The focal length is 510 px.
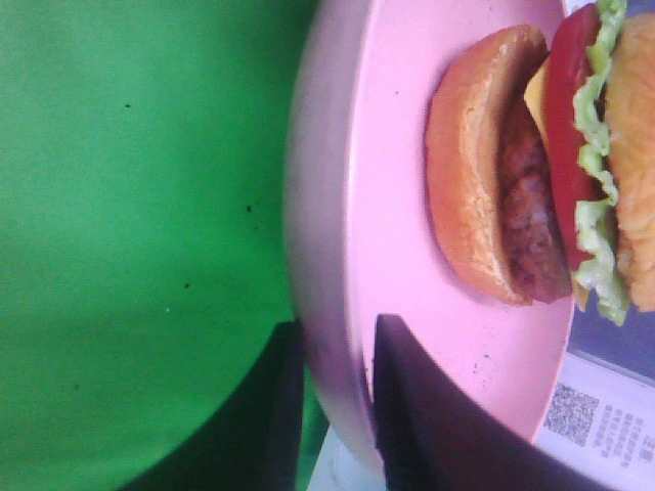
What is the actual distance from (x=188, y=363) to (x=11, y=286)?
0.08m

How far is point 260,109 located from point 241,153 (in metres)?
0.02

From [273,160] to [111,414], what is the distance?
128mm

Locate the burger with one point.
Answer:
(542, 174)

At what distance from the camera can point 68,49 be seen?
164mm

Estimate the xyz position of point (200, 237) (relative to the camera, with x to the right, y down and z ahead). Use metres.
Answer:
(-0.055, 0.005, 0.219)

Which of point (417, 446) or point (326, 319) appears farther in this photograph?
point (326, 319)

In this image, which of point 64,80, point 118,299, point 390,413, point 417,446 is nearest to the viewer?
point 417,446

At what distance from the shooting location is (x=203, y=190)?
214mm

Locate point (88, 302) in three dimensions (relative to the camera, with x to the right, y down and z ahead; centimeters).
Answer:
(-9.0, 2.8, 19.5)

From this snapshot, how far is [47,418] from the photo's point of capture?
0.20 meters

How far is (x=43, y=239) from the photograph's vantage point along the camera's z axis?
178mm

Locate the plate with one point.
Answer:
[408, 153]

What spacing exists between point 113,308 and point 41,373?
3.3cm

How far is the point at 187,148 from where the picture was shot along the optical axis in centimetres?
20.5

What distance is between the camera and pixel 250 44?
0.691 feet

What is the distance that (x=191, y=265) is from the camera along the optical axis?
0.722 ft

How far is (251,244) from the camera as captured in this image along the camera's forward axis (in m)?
0.24
